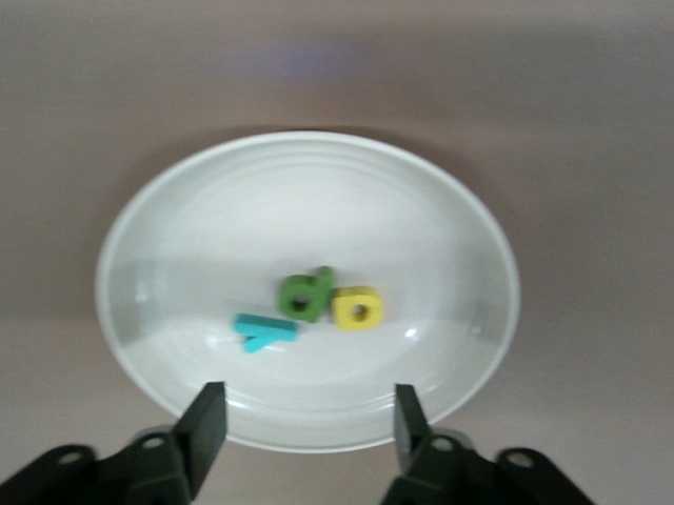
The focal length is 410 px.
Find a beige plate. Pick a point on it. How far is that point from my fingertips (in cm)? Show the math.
Where the fingertips would meet: pixel (312, 402), depth ~ 16.4 cm
Beige plate: pixel (190, 242), depth ~ 19.2 cm
Ahead = object depth - fingertip depth = 19.2 - 16.4 = 2.8 cm
Right of the fingertips ~ -6.0 cm
Down from the fingertips ~ -6.5 cm
Total distance = sqrt(ahead**2 + right**2 + down**2) = sqrt(2.8**2 + (-6.0)**2 + (-6.5)**2) = 9.3 cm
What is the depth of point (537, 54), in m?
0.160
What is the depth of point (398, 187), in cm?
17.6
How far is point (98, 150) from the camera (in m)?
0.177
